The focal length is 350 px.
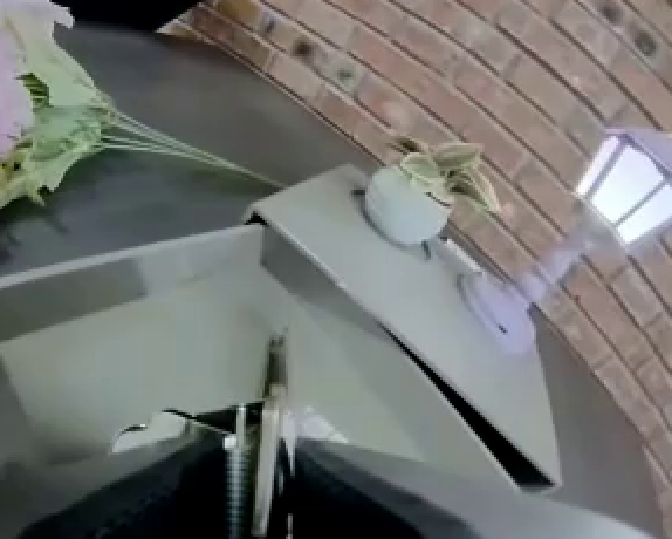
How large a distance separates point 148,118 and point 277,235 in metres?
0.20

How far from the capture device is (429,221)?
24.8 cm

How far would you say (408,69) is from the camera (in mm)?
569

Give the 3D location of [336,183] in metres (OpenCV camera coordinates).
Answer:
(0.001, -0.069, 0.283)

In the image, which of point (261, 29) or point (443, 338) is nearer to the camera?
point (443, 338)

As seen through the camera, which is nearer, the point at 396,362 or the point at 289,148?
the point at 396,362

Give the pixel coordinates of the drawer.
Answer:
(87, 273)

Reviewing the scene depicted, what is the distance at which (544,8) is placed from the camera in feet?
1.52

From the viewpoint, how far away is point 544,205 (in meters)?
0.57

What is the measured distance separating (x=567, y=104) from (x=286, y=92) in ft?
1.63

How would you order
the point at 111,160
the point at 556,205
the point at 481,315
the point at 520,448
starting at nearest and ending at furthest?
1. the point at 520,448
2. the point at 111,160
3. the point at 481,315
4. the point at 556,205

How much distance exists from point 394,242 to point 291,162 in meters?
0.19

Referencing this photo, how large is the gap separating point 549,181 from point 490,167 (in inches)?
3.93

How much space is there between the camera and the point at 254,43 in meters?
0.63

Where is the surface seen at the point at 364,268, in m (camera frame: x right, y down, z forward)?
(0.017, -0.001, 0.216)

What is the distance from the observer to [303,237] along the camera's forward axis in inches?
7.90

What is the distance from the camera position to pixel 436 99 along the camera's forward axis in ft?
1.88

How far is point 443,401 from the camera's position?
0.18 m
